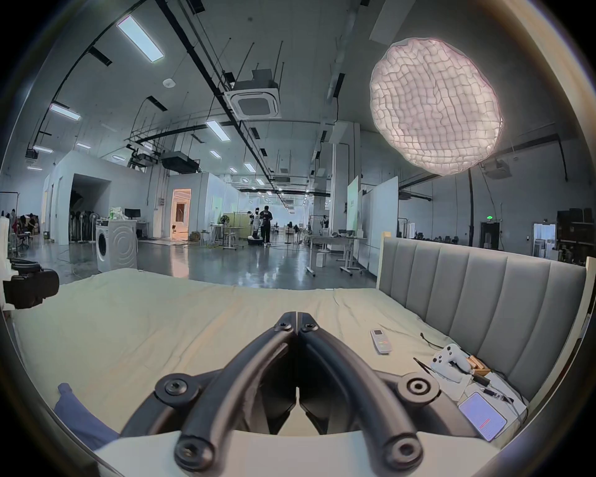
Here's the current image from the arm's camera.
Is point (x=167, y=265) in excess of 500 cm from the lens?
no
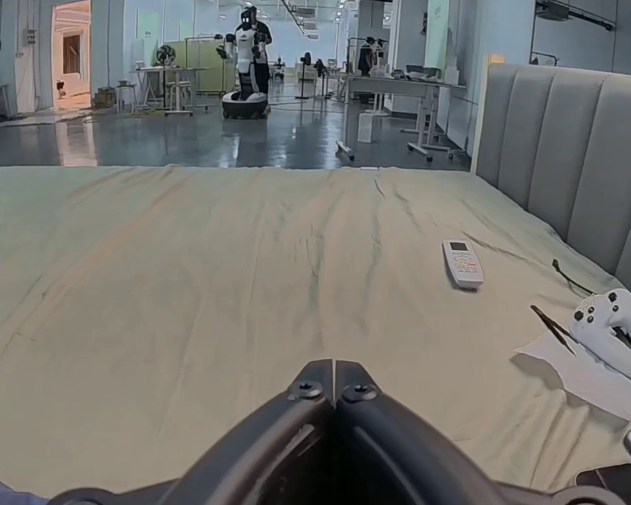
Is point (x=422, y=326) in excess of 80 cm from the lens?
no
